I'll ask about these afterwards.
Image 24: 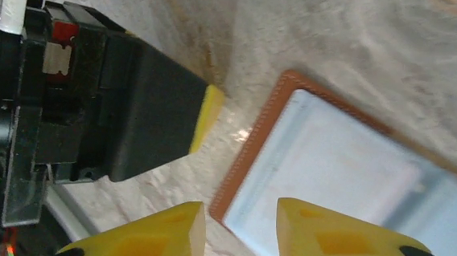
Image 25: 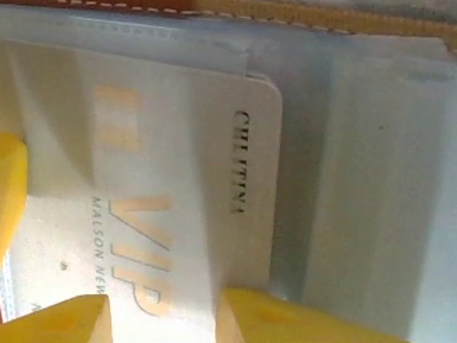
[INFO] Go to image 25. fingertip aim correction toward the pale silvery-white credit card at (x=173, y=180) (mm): right: 1 / up: 23
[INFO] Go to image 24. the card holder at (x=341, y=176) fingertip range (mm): 82
